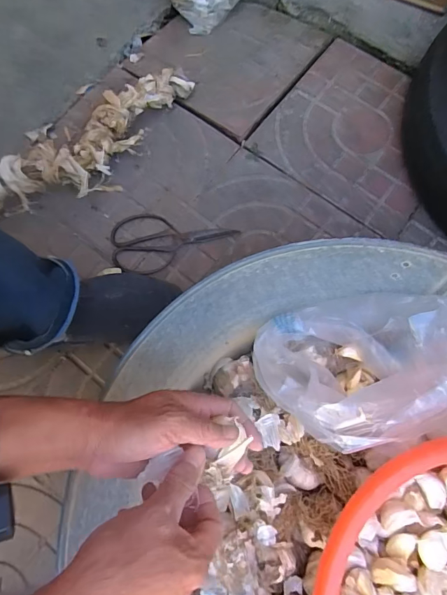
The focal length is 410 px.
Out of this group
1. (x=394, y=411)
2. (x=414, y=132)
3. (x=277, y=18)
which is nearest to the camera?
(x=394, y=411)

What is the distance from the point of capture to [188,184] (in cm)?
68.5

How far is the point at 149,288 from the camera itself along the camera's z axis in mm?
601

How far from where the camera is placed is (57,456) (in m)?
0.33

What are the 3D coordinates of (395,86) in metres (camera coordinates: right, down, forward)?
(0.307, -0.379, 0.718)

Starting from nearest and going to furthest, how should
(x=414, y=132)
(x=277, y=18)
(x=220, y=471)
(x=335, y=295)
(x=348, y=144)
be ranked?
(x=220, y=471), (x=335, y=295), (x=414, y=132), (x=348, y=144), (x=277, y=18)

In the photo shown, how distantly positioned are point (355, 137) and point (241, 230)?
26.2 cm

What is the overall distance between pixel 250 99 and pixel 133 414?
0.60m

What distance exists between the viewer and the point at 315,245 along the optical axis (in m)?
0.46

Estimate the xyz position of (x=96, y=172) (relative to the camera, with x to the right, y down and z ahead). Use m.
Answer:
(-0.210, -0.208, 0.660)

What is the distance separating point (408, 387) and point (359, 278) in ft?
0.46

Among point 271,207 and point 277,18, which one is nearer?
point 271,207

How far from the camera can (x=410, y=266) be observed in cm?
47.4

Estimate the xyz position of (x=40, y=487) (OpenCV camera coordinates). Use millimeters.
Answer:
(-258, 267, 592)

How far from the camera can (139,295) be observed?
1.953 ft

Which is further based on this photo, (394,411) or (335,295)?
(335,295)

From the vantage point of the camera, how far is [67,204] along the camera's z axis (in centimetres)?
67.6

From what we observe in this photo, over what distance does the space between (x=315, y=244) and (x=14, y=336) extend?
0.35 metres

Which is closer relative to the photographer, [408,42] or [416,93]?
[416,93]

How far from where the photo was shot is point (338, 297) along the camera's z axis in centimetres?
53.4

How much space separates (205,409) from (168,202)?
409 millimetres

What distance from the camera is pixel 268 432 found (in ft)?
1.72

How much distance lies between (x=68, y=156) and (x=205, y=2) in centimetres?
41.2
